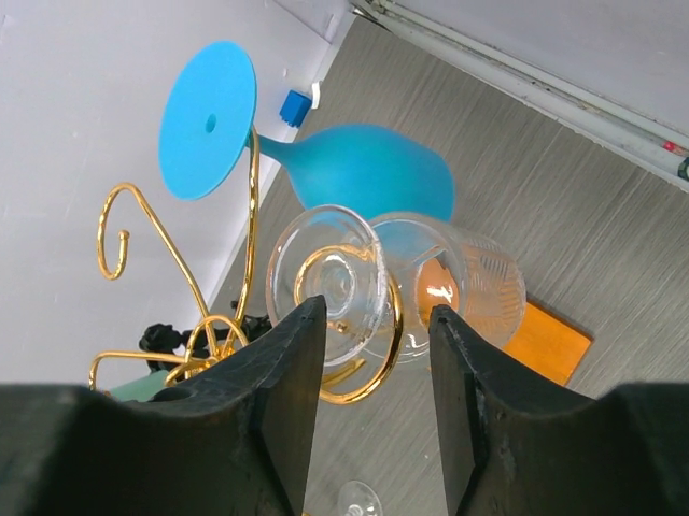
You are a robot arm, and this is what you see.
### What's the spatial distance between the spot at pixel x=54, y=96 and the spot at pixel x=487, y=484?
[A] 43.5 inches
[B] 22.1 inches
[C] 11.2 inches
B

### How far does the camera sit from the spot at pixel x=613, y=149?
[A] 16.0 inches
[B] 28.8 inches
A

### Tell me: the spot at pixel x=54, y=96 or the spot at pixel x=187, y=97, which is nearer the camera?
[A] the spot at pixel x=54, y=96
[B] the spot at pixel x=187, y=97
B

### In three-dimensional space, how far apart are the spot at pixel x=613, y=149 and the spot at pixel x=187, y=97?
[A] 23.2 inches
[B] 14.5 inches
B

